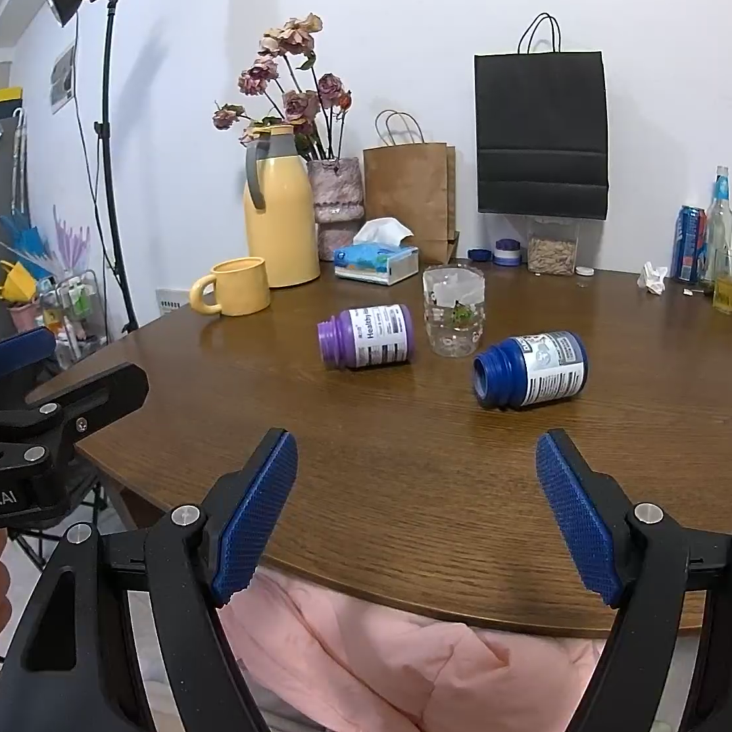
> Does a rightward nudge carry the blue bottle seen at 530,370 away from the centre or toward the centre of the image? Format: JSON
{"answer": "away from the centre"}
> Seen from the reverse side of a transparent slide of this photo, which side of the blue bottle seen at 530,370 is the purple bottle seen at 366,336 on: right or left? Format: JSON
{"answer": "right"}
